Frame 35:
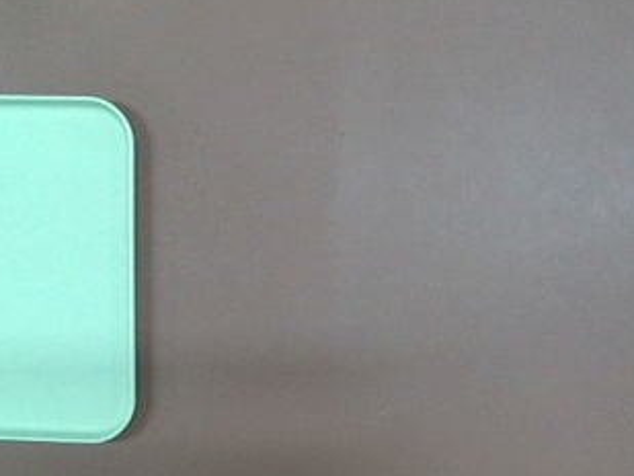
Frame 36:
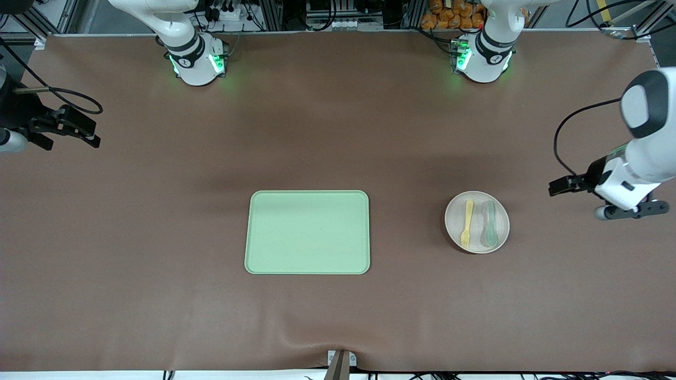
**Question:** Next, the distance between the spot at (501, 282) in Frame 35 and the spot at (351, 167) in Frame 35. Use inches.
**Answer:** 5.6 inches.

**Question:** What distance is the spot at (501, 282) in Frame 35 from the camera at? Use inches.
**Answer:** 23.4 inches.

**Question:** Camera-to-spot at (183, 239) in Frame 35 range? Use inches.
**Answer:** 24.8 inches.

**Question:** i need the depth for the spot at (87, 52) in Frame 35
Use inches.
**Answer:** 25.3 inches.

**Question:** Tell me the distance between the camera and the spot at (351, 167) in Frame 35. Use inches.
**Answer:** 24.1 inches.

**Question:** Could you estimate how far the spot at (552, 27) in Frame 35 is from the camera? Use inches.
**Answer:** 23.4 inches.

